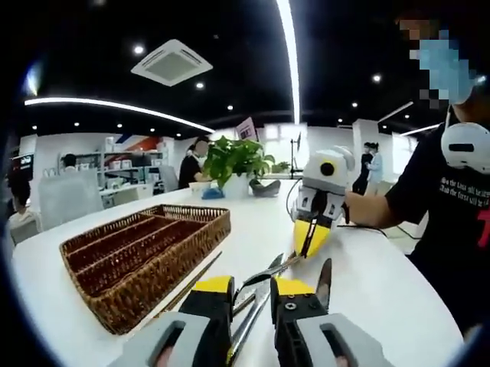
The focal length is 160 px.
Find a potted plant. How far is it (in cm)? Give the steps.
Position in the image: (235, 160)
Edges: (217, 181), (255, 142)
Size in pixels = sqrt((255 - 217)^2 + (181 - 142)^2) = 54 px
True size: about 24.9 cm
Distance = focal length * true size / size in pixels = 160 * 24.9 / 54 = 73.8 cm
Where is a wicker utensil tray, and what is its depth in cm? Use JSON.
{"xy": [125, 264], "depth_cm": 17.3}
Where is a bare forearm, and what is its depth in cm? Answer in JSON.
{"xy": [370, 210], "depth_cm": 33.3}
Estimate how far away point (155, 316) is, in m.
0.12
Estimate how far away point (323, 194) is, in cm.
25.3
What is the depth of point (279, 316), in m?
0.06
